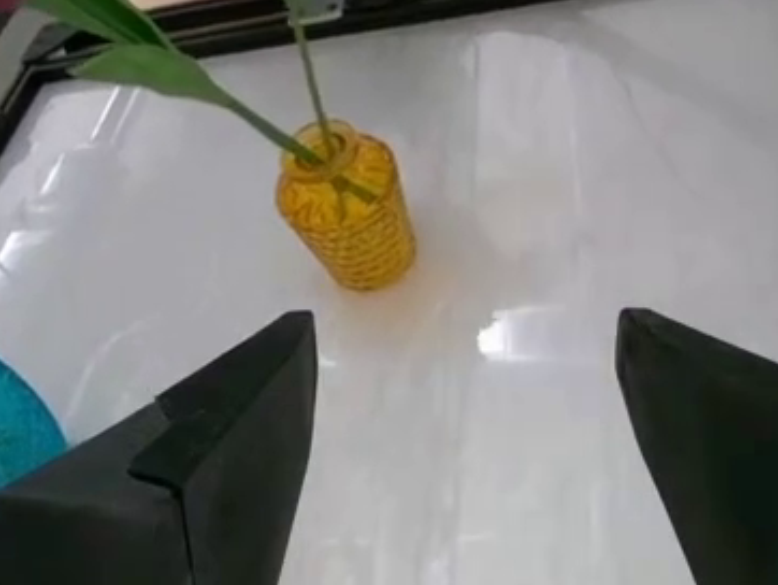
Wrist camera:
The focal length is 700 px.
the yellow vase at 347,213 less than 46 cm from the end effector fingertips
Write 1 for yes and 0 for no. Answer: 1
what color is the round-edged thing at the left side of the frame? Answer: It's teal blue.
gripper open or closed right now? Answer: The gripper is open, with a wide gap between its jaws.
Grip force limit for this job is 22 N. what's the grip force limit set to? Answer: The grip force limit is 22 N.
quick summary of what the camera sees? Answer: A yellow glass vase with green stems stands on a shiny white surface, with two black gripper jaws in the foreground and part of a teal object at the left edge.
